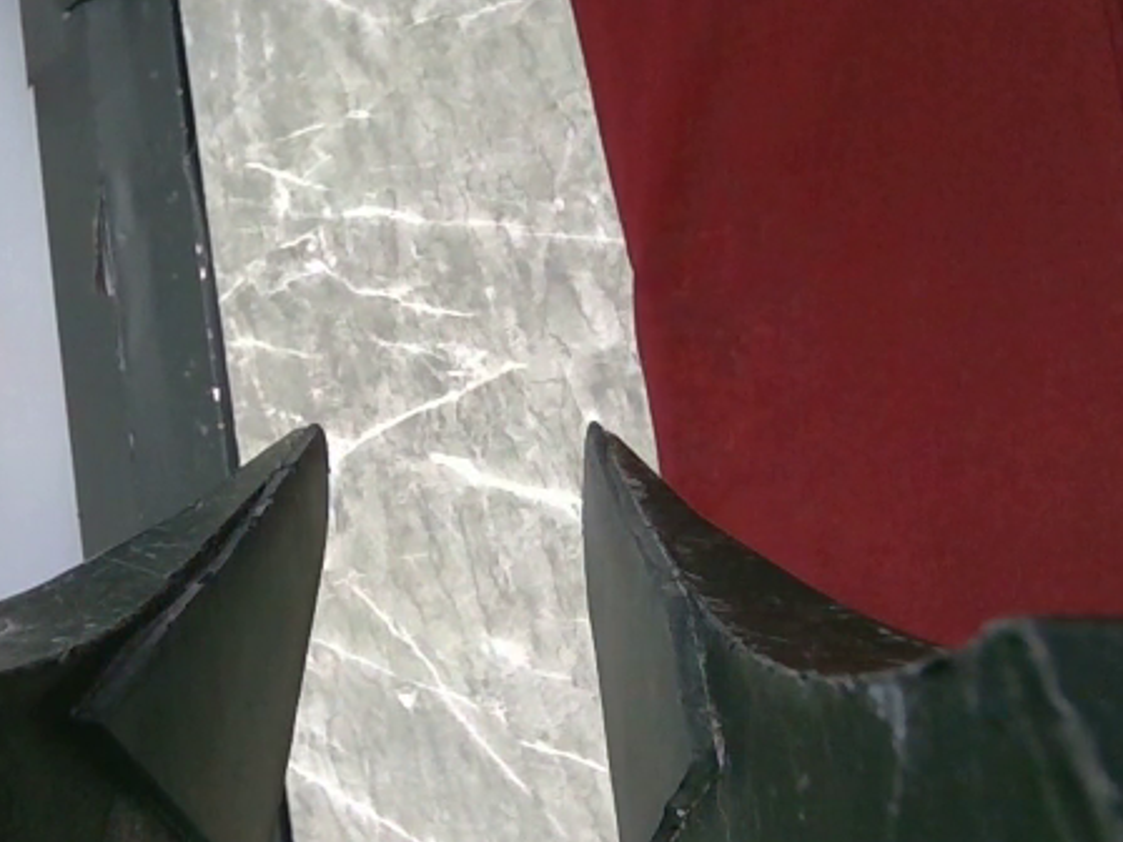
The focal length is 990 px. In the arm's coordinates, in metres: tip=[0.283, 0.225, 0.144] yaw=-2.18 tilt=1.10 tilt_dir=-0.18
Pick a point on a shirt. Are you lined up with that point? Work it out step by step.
Shirt: pixel (918, 116)
Where the gripper would land if lowered vertically: (790, 436)
Gap right in the picture ~ 0.034 m
Gap up in the picture ~ 0.076 m
Picture right, in the arm's axes = (cos(yaw), sin(yaw)) = (cos(-2.18), sin(-2.18)) = (-0.572, -0.820)
Picture up, in the arm's axes = (-sin(yaw), cos(yaw)) = (0.820, -0.572)
Move = gap right * picture right + gap up * picture up = 0.034 * (-0.572, -0.820) + 0.076 * (0.820, -0.572) = (0.043, -0.071) m
Goal = tip + move = (0.283, 0.225) + (0.043, -0.071) = (0.326, 0.154) m
Length of the move = sqrt(0.043**2 + (-0.071)**2) = 0.083 m
Lined up (within 0.02 m)? 0.083 >= 0.02, so no
